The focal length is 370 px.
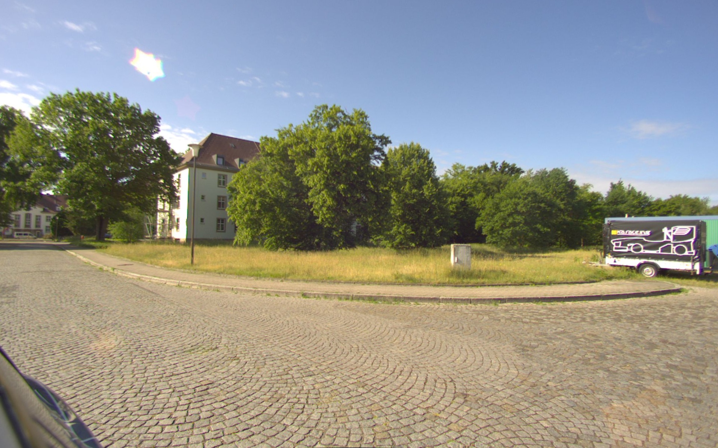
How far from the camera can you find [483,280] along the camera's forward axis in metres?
11.8

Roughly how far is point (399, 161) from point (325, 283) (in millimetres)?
31905

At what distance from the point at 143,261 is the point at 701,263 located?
25.2 metres

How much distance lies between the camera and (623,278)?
13.7m

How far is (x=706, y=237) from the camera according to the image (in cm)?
1413

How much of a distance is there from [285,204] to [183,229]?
33.5 meters

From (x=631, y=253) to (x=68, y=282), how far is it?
21436 millimetres

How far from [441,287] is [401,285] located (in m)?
1.18

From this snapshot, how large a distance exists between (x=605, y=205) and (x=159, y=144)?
84.1 metres

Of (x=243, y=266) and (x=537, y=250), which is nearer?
(x=243, y=266)

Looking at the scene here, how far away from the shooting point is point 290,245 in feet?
98.9

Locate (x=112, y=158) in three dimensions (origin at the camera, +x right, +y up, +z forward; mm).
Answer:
(-27339, 7120, 42248)

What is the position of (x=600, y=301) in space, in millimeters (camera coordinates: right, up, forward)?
(6714, -2067, 10127)

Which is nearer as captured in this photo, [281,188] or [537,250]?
[281,188]

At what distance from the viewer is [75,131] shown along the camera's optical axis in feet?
139

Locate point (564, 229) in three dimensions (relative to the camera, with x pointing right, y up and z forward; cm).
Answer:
(3033, -100, 5358)

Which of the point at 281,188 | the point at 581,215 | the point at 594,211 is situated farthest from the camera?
the point at 594,211

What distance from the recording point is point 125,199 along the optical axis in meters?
52.1

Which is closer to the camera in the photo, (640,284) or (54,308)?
(54,308)

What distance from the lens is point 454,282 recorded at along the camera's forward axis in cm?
1151

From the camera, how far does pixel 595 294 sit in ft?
34.9

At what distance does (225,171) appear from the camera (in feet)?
196

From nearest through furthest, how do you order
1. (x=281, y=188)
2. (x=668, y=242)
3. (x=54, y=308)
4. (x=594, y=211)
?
(x=54, y=308), (x=668, y=242), (x=281, y=188), (x=594, y=211)
